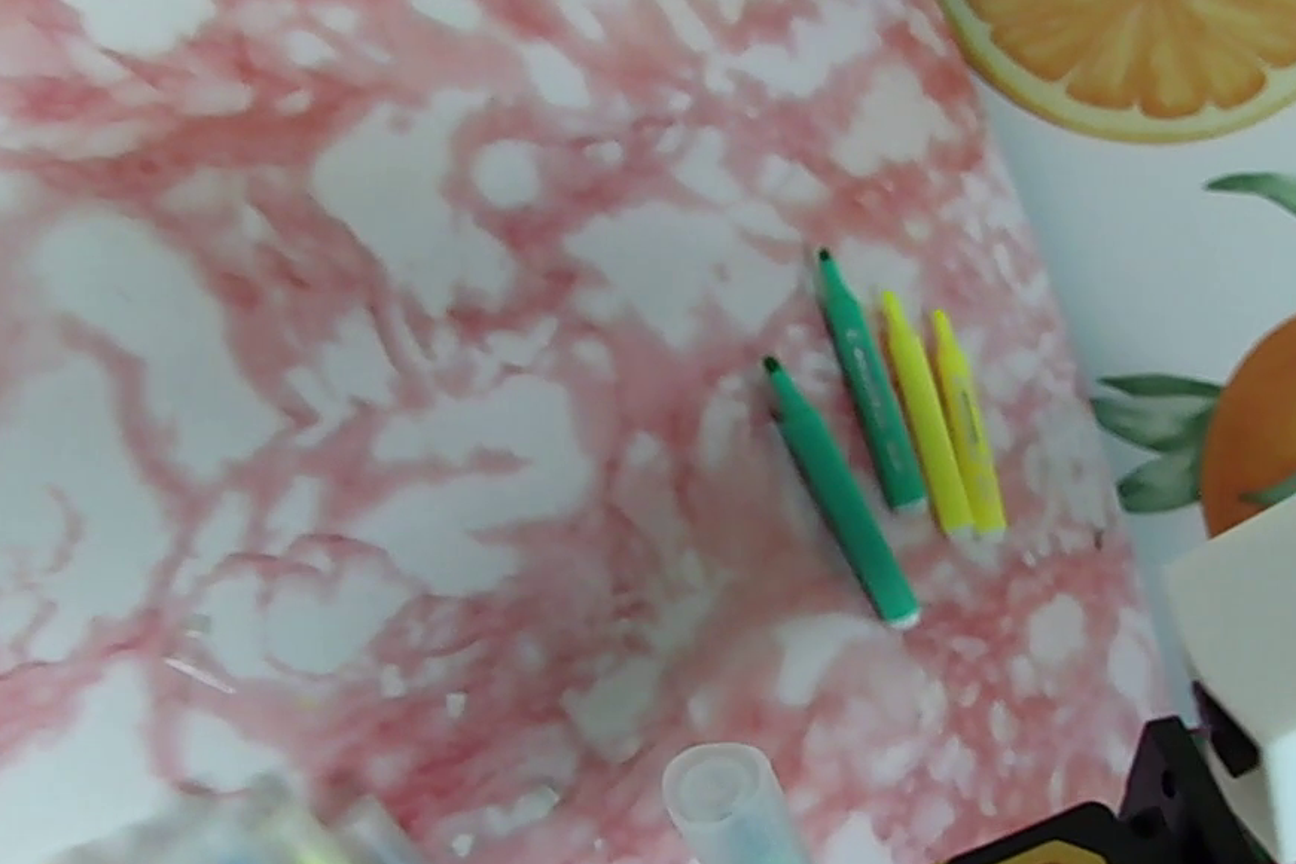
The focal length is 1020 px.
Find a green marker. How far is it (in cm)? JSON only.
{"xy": [847, 515], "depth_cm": 39.4}
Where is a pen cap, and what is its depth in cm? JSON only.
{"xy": [728, 811], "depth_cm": 12.8}
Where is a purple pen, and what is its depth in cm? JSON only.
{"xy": [384, 854], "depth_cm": 20.9}
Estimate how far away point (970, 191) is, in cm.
61.7
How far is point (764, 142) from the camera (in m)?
0.436
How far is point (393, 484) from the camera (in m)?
0.252
